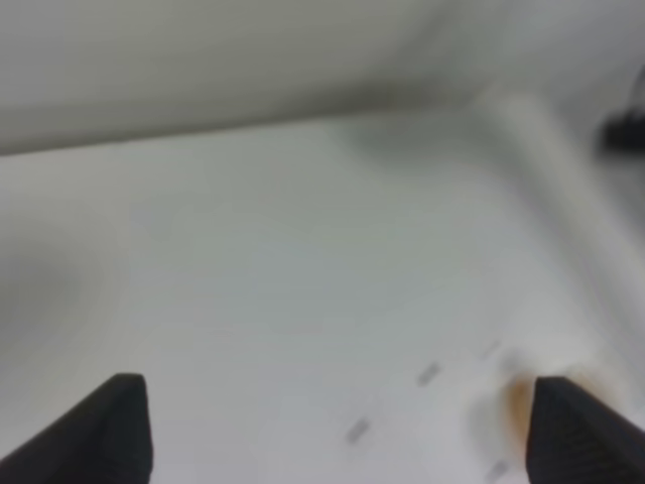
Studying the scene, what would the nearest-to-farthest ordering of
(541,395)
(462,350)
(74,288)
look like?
1. (541,395)
2. (74,288)
3. (462,350)

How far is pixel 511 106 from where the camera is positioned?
633mm

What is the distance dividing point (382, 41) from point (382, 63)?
0.026 meters

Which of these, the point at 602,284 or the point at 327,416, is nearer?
the point at 327,416

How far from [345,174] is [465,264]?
0.113m

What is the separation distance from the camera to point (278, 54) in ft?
1.399

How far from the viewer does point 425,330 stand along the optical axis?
0.407 meters

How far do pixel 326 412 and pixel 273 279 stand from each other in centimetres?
8.3

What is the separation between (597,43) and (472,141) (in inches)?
7.22

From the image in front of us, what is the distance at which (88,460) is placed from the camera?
87 millimetres

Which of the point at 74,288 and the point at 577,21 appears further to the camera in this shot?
the point at 577,21

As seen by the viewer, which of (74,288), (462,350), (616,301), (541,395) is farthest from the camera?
(616,301)

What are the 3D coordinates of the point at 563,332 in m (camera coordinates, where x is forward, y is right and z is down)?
(0.488, 0.191, 0.074)

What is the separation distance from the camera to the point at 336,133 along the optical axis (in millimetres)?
464

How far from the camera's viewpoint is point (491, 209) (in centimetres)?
51.8

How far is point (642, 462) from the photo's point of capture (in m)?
0.083

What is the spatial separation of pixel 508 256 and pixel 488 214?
0.040m

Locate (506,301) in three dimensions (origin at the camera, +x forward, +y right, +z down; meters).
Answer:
(0.465, 0.140, 0.048)

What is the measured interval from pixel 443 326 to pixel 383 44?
217 millimetres

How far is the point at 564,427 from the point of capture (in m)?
0.100

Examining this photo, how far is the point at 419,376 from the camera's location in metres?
0.384

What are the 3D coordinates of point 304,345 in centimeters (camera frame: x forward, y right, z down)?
(35.6, -1.0, 6.2)
